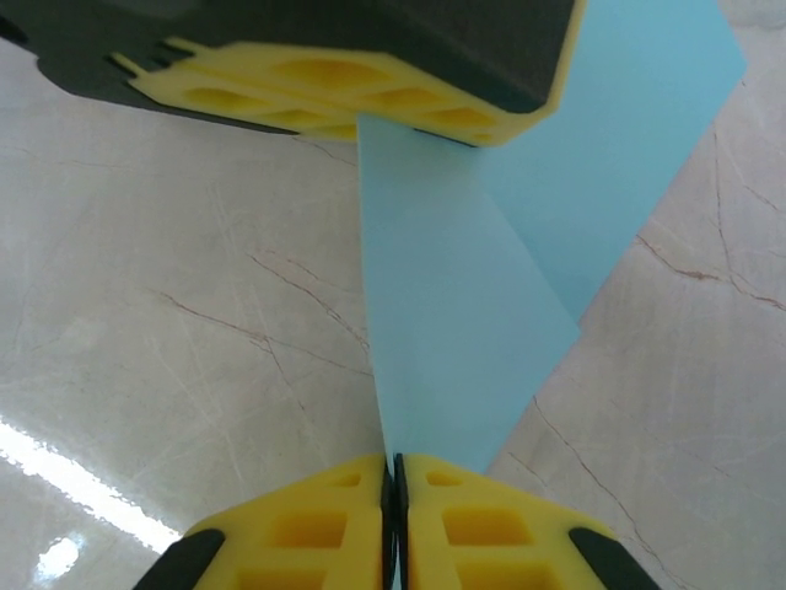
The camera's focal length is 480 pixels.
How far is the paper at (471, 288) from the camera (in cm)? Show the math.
Physical span ≈ 4.5 cm
Endpoints: (367, 298), (544, 281)
Span in pixels = √((544 - 367)² + (298 - 281)²) = 178 px
Distance from the camera = focal length × physical span / span in pixels = 480 × 4.5 / 178 = 12.1 cm
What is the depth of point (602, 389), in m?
0.122
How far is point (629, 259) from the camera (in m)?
0.128
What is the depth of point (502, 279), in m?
0.121
